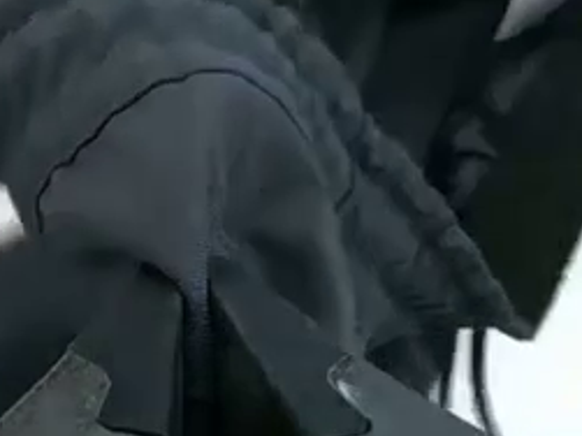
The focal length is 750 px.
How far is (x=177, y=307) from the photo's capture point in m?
0.087

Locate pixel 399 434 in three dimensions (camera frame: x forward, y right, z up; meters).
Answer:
(0.064, 0.008, -0.017)

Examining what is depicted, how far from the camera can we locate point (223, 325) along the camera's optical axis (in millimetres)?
86

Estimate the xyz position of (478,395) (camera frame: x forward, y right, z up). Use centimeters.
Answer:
(41.5, 9.1, -8.9)

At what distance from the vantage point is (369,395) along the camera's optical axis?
0.070 metres

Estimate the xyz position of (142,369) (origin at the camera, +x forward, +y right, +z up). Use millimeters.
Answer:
(71, -14, -14)

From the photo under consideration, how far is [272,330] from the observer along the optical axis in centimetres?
8.2

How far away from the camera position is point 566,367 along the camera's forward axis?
1.498ft

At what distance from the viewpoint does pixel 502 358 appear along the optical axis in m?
0.437

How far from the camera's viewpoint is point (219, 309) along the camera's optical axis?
0.292 feet

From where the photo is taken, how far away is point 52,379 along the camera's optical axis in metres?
0.067

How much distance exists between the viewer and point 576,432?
0.432 metres
